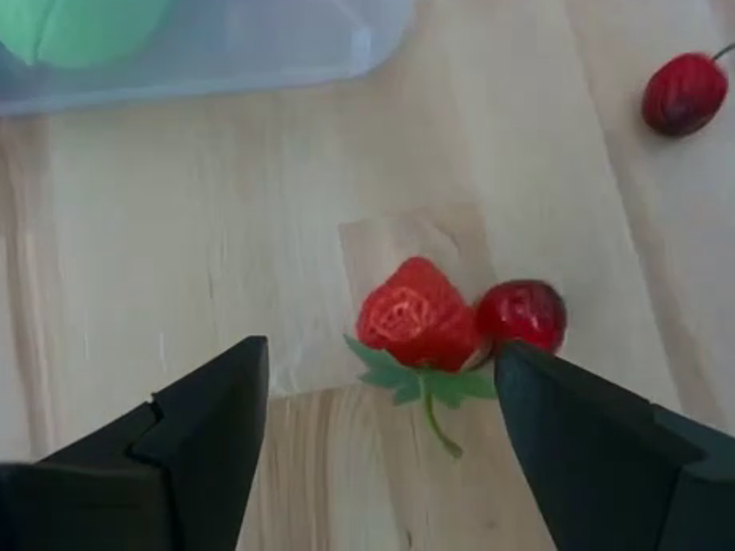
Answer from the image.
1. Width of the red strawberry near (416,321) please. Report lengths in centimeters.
Approximately 2.9 centimeters.
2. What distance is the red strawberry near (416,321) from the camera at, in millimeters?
Approximately 127 millimeters.
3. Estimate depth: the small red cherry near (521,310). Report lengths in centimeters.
Approximately 13.6 centimeters.
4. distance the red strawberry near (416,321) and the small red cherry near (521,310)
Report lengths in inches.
Approximately 1.2 inches.
